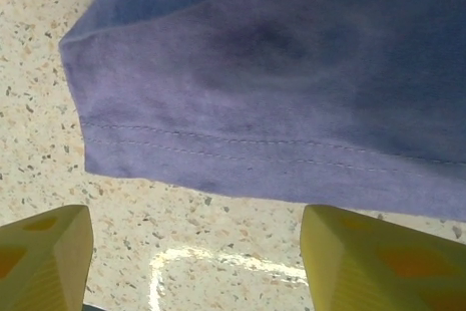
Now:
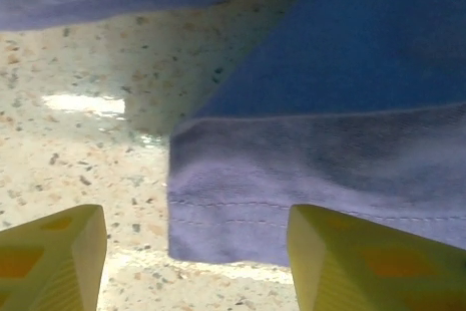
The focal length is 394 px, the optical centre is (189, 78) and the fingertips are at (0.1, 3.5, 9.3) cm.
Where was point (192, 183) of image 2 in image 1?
[94, 109]
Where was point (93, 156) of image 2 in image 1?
[32, 88]
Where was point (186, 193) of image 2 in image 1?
[91, 116]
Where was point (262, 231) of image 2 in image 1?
[147, 151]
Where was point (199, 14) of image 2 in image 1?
out of view
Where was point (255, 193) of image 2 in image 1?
[138, 118]
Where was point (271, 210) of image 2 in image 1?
[151, 133]
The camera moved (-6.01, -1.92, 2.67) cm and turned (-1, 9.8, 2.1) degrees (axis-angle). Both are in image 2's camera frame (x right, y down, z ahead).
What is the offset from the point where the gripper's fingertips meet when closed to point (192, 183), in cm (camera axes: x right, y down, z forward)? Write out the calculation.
Match in image 1: (94, 109)
Lens distortion: small
Without the rotation = (94, 109) rotated by (1, -9.8, -2.1) degrees = (20, 109)
Shift in x = 20 − 192 = -172 px
Pixels from centre = 20 − 189 = -169 px
Depth = (focal length × move right − pixels from centre × move ahead) / shift = (394 × (-6.01) − (-169) × 2.67) / (-172) = (-2367.94 − (-451.23)) / (-172) = -1916.71 / (-172) = 11.1 cm
Right of the camera = (x − centre x) × depth / focal length = (192 − 189) × 11.1 / 394 = 0.1 cm
Down from the camera = (y − centre y) × depth / focal length = (183 − 78) × 11.1 / 394 = 3.0 cm
From the fingertips = (right, down, depth) − fingertips = (0.1, 3.0, 11.1) − (0.1, 3.5, 9.3) = (0.0, -0.5, 1.8) cm
Between the fingers? no
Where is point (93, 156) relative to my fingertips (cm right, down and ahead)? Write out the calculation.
Match in image 1: (32, 88)
Lens distortion: small
Without the rotation = (32, 88) rotated by (1, -9.8, -2.1) degrees = (-52, 89)
Shift in x = -52 − 93 = -145 px
Pixels from centre = -52 − 189 = -241 px
Depth = (focal length × move right − pixels from centre × move ahead) / shift = (394 × (-6.01) − (-241) × 2.67) / (-145) = (-2367.94 − (-643.47)) / (-145) = -1724.47 / (-145) = 11.9 cm
Right of the camera = (x − centre x) × depth / focal length = (93 − 189) × 11.9 / 394 = -2.9 cm
Down from the camera = (y − centre y) × depth / focal length = (156 − 78) × 11.9 / 394 = 2.4 cm
From the fingertips = (right, down, depth) − fingertips = (-2.9, 2.4, 11.9) − (0.1, 3.5, 9.3) = (-3.0, -1.1, 2.6) cm
Between the fingers? no
